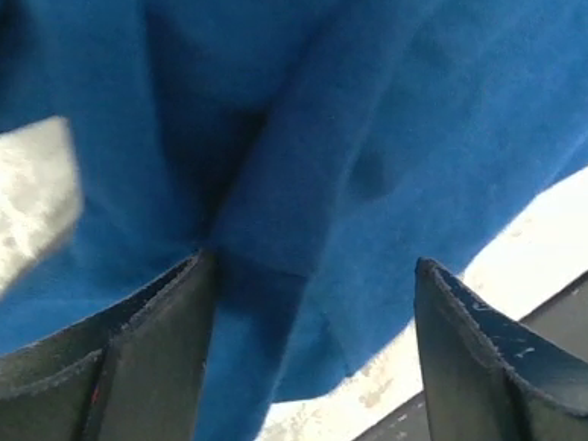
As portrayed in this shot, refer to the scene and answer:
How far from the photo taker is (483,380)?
7.9 centimetres

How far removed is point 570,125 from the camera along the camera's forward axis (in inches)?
7.19

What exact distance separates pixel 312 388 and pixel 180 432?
0.274 ft

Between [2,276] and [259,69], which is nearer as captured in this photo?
[259,69]

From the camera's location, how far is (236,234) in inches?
6.12

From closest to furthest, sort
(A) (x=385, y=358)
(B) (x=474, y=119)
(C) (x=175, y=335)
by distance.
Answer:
(C) (x=175, y=335) → (B) (x=474, y=119) → (A) (x=385, y=358)

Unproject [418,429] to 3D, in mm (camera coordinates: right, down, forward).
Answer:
(61, 101, 288)

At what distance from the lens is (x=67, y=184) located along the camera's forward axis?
0.164 metres

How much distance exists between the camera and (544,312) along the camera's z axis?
11.11 inches

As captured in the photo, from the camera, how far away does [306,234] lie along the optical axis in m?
0.153

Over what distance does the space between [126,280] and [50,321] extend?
0.090ft

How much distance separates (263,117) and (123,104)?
0.136 ft

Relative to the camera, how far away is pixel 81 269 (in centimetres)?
15.4

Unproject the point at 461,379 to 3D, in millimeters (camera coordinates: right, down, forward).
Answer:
(27, 26, 95)

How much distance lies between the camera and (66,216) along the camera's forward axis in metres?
0.168

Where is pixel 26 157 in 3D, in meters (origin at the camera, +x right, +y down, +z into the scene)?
(-0.068, -0.016, 0.156)

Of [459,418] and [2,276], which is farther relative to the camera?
[2,276]

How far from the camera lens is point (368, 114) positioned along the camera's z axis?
0.474 feet

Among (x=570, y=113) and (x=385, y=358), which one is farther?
(x=385, y=358)

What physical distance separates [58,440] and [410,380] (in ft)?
0.720

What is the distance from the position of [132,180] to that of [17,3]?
4.1 cm

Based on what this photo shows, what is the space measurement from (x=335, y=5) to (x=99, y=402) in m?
0.102

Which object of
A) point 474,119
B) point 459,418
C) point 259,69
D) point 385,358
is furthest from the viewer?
point 385,358
